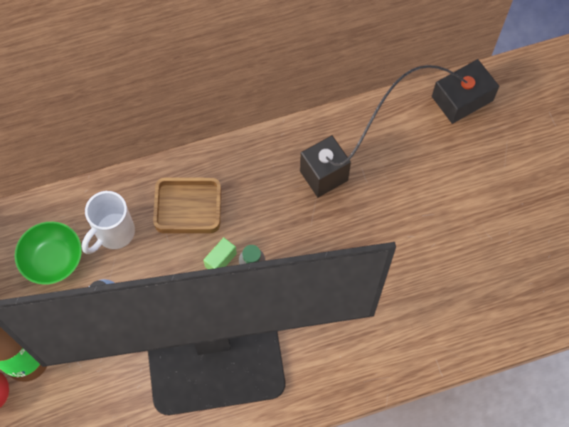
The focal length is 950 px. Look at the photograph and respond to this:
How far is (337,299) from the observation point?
4.489 ft

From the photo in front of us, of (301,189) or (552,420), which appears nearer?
(301,189)

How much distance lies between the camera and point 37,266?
1.648 metres

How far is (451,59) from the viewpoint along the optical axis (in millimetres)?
2397

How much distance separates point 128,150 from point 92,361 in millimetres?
810

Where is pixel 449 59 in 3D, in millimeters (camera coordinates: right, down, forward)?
(417, -388, 2395)

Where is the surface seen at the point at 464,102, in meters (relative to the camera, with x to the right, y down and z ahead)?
(0.324, -0.200, 1.706)

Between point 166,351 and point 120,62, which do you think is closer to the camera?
point 166,351

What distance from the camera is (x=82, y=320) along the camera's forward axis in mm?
1273

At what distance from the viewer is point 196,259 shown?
5.437ft

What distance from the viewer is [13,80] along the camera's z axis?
6.157 feet

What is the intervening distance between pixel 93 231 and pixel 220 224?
0.225 metres

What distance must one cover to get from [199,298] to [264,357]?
13.90 inches

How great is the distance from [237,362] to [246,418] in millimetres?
93

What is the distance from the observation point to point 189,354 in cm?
158.5

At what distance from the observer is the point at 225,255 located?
1.616 m

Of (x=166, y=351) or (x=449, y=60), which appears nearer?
(x=166, y=351)
